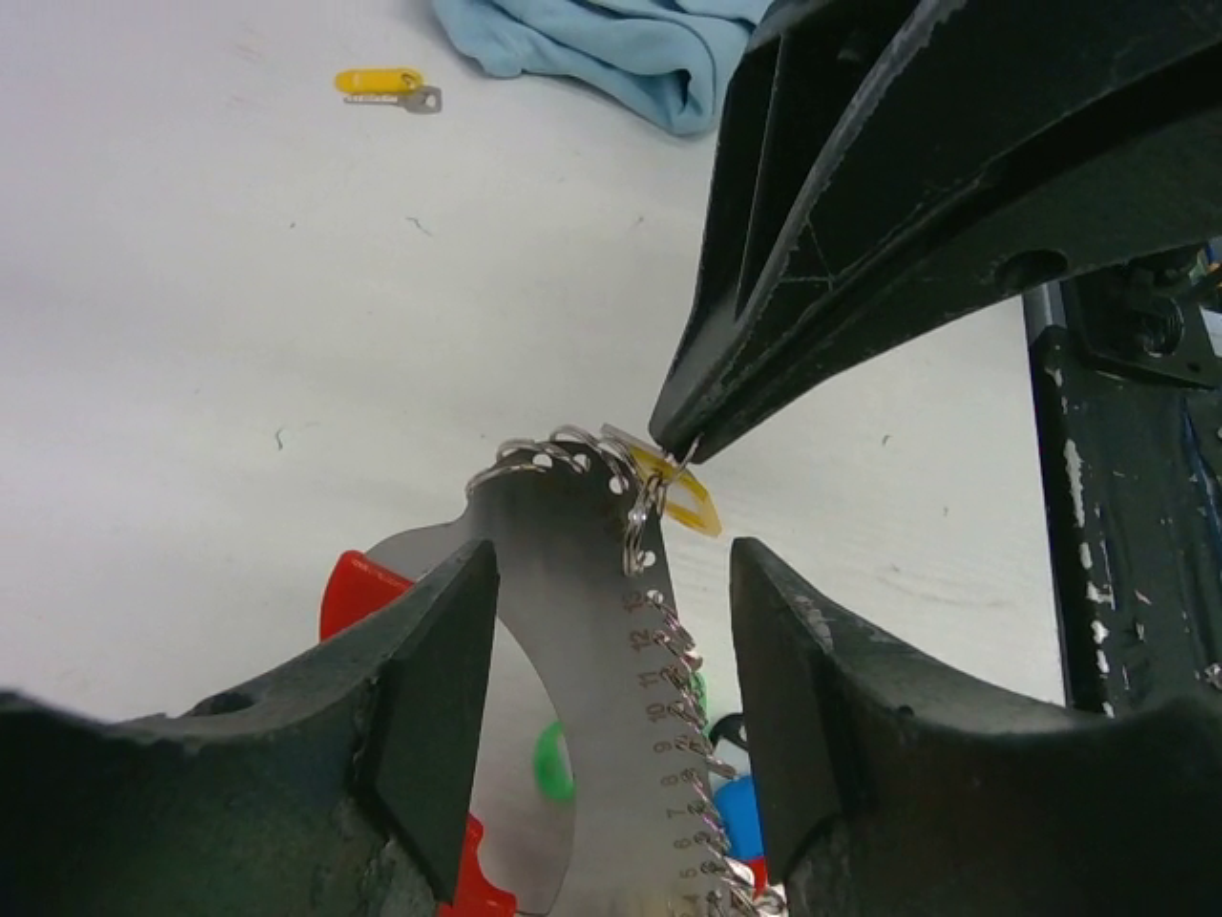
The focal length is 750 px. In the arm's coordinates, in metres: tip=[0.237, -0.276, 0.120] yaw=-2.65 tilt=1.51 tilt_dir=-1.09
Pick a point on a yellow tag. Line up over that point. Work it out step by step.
Yellow tag: at (401, 81)
Going straight down, the gripper lands at: (610, 555)
Offset right in the picture ≈ -0.113 m
Offset up in the picture ≈ 0.351 m
Picture right, in the arm's axes = (cos(yaw), sin(yaw)) = (cos(-2.65), sin(-2.65)) = (-0.882, -0.472)
Picture up, in the arm's axes = (-sin(yaw), cos(yaw)) = (0.472, -0.882)
Move = offset right × picture right + offset up × picture up = -0.113 × (-0.882, -0.472) + 0.351 × (0.472, -0.882) = (0.265, -0.256) m
Target = tip + move = (0.237, -0.276) + (0.265, -0.256) = (0.502, -0.532) m
Distance to move = √(0.265² + (-0.256)²) = 0.368 m
Lined up already (within 0.02 m)? 0.368 ≥ 0.02, so no
